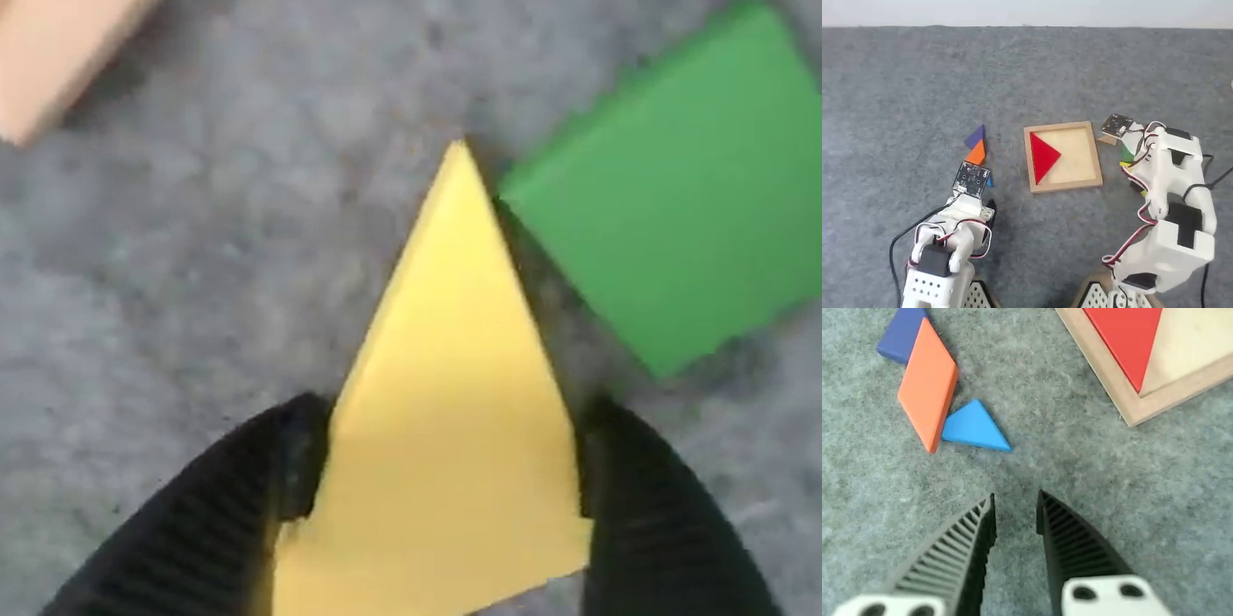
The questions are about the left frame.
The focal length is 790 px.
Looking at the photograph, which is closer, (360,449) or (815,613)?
(360,449)

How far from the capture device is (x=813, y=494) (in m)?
0.124

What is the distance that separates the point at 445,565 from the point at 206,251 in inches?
2.39

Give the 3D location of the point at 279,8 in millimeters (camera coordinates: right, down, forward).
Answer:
(-15, -35, 92)

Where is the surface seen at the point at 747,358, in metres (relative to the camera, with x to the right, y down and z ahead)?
(0.048, 0.007, 0.113)

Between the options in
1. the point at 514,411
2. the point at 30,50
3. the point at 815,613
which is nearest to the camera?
the point at 30,50

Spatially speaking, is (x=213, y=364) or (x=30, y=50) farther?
(x=213, y=364)

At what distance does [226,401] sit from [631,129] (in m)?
0.068

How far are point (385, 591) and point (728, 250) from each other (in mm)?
74

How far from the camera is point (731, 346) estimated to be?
0.112 metres

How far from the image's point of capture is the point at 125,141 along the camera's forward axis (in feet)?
0.327

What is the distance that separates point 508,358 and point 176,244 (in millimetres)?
47

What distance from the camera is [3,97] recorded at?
90 millimetres

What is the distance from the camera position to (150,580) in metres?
0.087

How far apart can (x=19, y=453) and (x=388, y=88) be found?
0.079 meters

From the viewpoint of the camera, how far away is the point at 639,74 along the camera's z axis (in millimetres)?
94

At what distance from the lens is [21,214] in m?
0.104

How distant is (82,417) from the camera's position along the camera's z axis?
118 millimetres

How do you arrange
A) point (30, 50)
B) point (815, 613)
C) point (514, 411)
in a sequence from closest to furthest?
point (30, 50), point (514, 411), point (815, 613)

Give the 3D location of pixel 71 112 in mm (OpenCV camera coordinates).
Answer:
(-42, -24, 98)

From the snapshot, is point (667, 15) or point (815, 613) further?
point (815, 613)

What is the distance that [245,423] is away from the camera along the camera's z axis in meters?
0.112
